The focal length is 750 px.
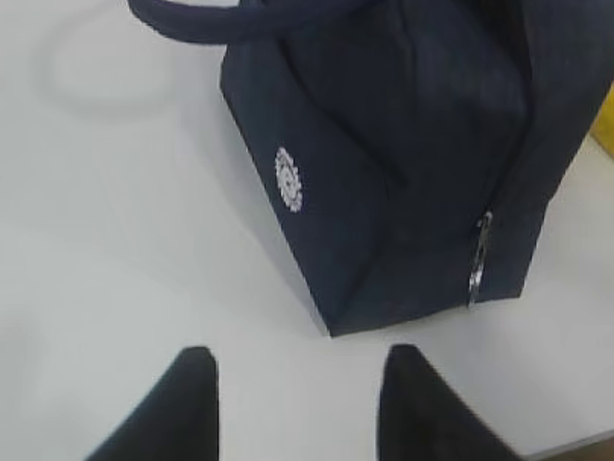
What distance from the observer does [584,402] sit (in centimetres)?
41.0

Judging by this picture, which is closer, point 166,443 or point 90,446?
point 166,443

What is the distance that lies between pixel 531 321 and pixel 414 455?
36.0 centimetres

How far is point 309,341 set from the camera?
406 millimetres

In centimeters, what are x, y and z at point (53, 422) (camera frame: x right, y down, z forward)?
(-12.1, 9.2, 36.1)

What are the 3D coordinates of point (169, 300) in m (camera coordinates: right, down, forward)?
(-0.075, 0.038, 0.408)

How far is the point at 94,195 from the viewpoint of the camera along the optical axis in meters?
0.44

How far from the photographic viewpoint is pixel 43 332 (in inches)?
15.22

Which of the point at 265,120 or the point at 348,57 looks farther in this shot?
the point at 265,120

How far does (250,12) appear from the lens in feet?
0.98

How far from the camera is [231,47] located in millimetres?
459

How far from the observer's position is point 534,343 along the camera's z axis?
1.399ft

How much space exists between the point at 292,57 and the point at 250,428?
0.598 feet

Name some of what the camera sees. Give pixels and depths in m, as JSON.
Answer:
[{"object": "bag", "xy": [408, 120], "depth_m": 0.296}]

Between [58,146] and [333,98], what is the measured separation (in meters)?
0.21

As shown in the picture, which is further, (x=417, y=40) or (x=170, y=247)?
(x=170, y=247)

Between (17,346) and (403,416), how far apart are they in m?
0.33

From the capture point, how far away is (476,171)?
314mm
